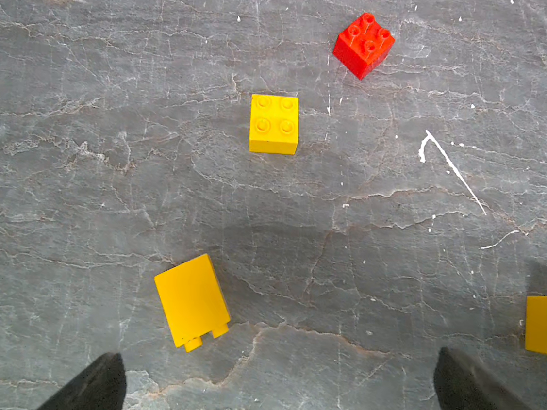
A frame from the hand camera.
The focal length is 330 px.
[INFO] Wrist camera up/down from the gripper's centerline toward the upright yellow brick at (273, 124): up
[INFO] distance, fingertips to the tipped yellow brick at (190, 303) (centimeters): 10
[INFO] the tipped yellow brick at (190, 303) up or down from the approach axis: down
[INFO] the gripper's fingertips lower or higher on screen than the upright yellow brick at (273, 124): lower
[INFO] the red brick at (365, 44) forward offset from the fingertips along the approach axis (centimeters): 19
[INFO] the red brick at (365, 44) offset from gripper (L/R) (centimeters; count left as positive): -6
